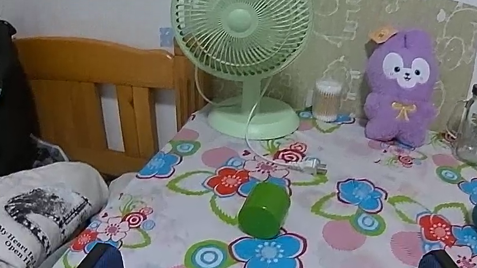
[request] The purple plush toy at column 398, row 90 is fixed in place; which horizontal direction should the green desk fan at column 244, row 38 be shifted to reach it?
[reply] right
[request] The green cup at column 262, row 208 stays where it is. Does the purple plush toy at column 398, row 90 need to be moved left or right to reach it?
[reply] left
[request] Pretend the robot grabs the green desk fan at column 244, row 38 and brings it to the cotton-swab jar at column 326, row 100. Does the gripper carry it left or right in the frame?
[reply] right
[request] To get to the green desk fan at column 244, row 38, what vertical direction in the photo does the green cup at column 262, row 208 need to move in?
[reply] up
[request] width of the green cup at column 262, row 208 more than 30 mm?
[reply] yes
[request] From the camera's viewpoint, does the green cup at column 262, row 208 sit closer or farther than the cotton-swab jar at column 326, row 100?
[reply] closer
